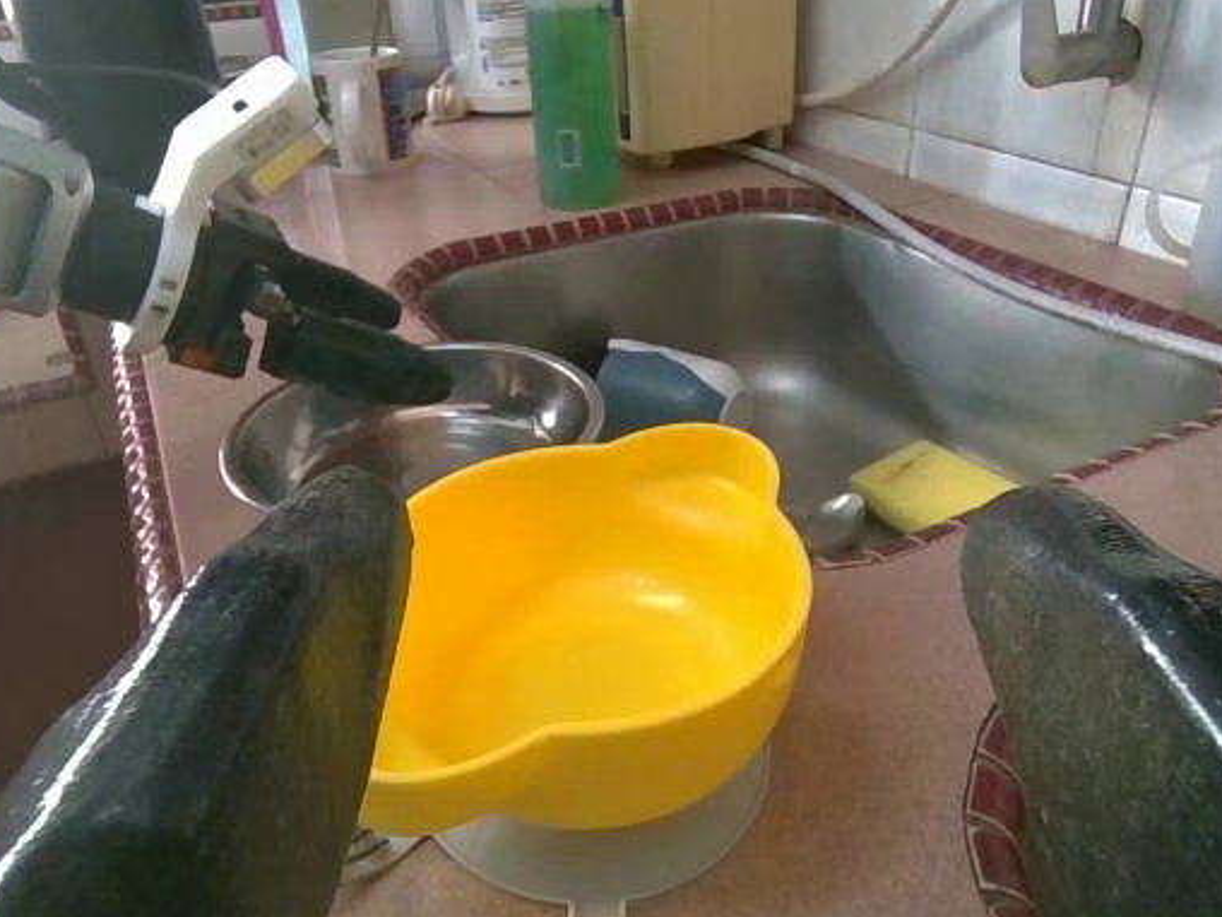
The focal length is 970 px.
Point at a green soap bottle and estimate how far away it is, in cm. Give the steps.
Location: (568, 18)
Opposite edges: (532, 78), (611, 73)
Apparent span = √((611 − 532)² + (78 − 73)²) = 79 px
Actual span ≈ 5.5 cm
Distance = focal length × actual span ÷ apparent span = 970 × 5.5 ÷ 79 = 67.5 cm
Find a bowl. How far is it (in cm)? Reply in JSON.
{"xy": [515, 398], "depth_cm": 41.4}
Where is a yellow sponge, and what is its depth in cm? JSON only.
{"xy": [922, 487], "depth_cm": 60.7}
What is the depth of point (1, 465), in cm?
76.1
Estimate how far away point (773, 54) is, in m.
0.773
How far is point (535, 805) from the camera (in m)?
0.197
